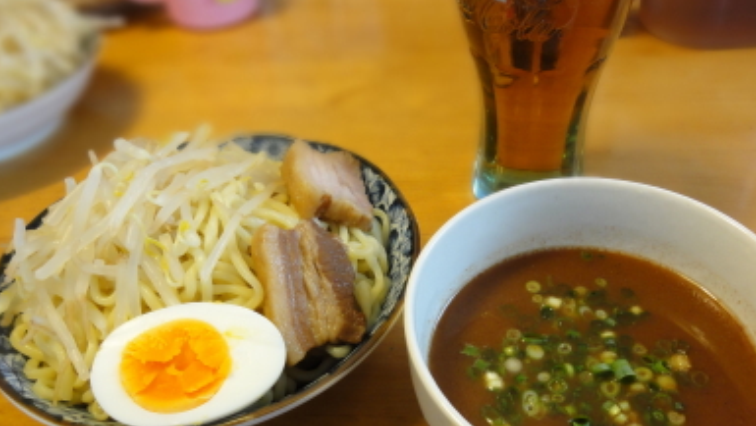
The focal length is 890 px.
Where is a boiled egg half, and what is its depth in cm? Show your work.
Position in the image: (187, 366)
Opposite edges: (93, 385), (283, 344)
Apparent size = sqrt((283 - 93)^2 + (385 - 344)^2) = 194 px
Physical size: about 6.5 cm
Distance from the camera = focal length * physical size / apparent size = 890 * 6.5 / 194 = 29.8 cm
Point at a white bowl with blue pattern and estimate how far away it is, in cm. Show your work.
Position in the image: (266, 405)
Opposite edges: (14, 405), (419, 248)
Apparent size = sqrt((419 - 14)^2 + (405 - 248)^2) = 434 px
Physical size: about 14.6 cm
Distance from the camera = focal length * physical size / apparent size = 890 * 14.6 / 434 = 29.9 cm
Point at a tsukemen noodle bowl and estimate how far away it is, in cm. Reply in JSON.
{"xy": [195, 285], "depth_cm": 33.3}
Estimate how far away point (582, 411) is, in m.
0.268
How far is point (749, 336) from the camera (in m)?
0.281
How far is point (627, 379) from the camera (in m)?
0.274
